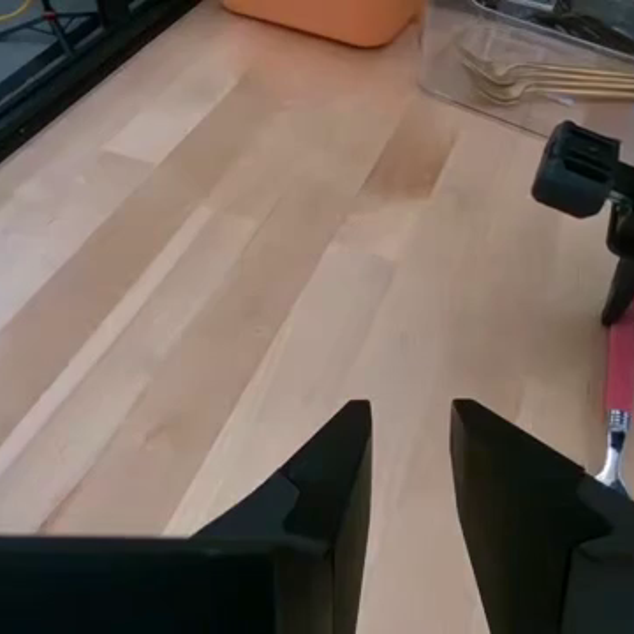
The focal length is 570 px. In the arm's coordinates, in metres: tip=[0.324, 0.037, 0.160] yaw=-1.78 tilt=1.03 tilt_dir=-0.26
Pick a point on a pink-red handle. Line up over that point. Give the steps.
Pink-red handle: pixel (626, 331)
Spot straight below the gripper: (345, 618)
Gap right in the picture ≈ 0.159 m
Gap up in the picture ≈ 0.147 m
Picture right, in the arm's axes = (cos(yaw), sin(yaw)) = (cos(-1.78), sin(-1.78)) = (-0.208, -0.978)
Picture up, in the arm's axes = (-sin(yaw), cos(yaw)) = (0.978, -0.208)
Move = gap right × picture right + gap up × picture up = 0.159 × (-0.208, -0.978) + 0.147 × (0.978, -0.208) = (0.111, -0.186) m
New position = tip + move = (0.324, 0.037) + (0.111, -0.186) = (0.435, -0.149) m
Length of the move = √(0.111² + (-0.186)²) = 0.217 m
Lined up to begin with (within 0.02 m)? 0.217 ≥ 0.02, so no
